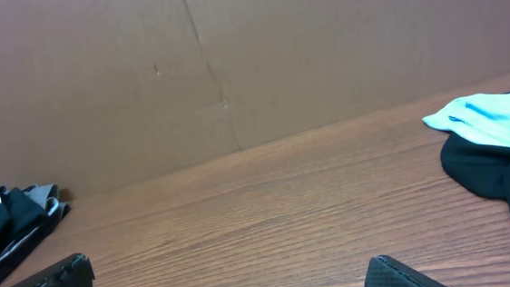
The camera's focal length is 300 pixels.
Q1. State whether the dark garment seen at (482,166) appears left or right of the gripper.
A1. right

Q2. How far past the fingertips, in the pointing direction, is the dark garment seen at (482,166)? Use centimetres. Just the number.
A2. 22.9

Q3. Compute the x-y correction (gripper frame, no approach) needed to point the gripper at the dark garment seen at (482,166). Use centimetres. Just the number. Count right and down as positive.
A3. 28.6, 7.0

